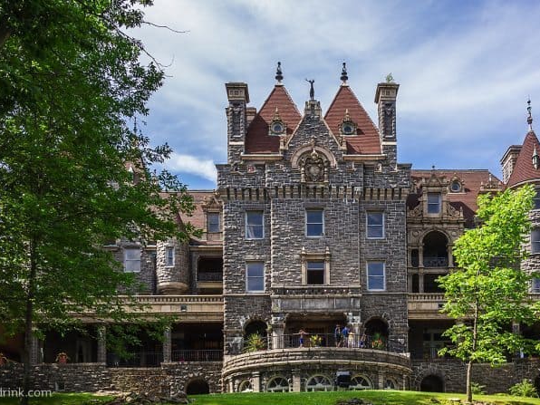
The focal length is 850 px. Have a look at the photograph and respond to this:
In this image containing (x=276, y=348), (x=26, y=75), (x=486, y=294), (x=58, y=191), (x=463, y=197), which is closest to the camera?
(x=26, y=75)

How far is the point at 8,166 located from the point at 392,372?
2436cm

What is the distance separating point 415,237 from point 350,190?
268 inches

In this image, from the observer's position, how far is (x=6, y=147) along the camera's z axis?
26227 mm

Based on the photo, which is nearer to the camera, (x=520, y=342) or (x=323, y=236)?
(x=520, y=342)

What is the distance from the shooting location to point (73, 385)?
4572cm

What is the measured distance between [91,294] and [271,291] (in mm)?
19718

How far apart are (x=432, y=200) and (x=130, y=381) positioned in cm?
2212

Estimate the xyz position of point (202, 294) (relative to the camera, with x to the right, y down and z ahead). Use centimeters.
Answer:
(-445, 604, 5610)

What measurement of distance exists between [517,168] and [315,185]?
1480cm

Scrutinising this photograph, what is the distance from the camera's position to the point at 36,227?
26.8 metres

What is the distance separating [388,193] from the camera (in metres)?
50.4

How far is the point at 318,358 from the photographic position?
4248 cm

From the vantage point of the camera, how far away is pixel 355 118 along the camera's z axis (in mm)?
54018

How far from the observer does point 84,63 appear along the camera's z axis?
27.5m

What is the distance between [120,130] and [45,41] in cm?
1368

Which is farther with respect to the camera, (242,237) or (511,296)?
(242,237)

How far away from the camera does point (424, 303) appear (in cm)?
5030

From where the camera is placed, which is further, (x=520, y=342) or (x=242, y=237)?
(x=242, y=237)

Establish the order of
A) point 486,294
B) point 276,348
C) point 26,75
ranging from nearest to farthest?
point 26,75
point 486,294
point 276,348

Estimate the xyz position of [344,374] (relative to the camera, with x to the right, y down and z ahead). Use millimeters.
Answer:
(3510, 8082, 39846)

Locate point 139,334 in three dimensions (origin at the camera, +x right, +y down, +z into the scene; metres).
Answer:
(-8.18, 8.27, 53.17)

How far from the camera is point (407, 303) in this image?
164 feet
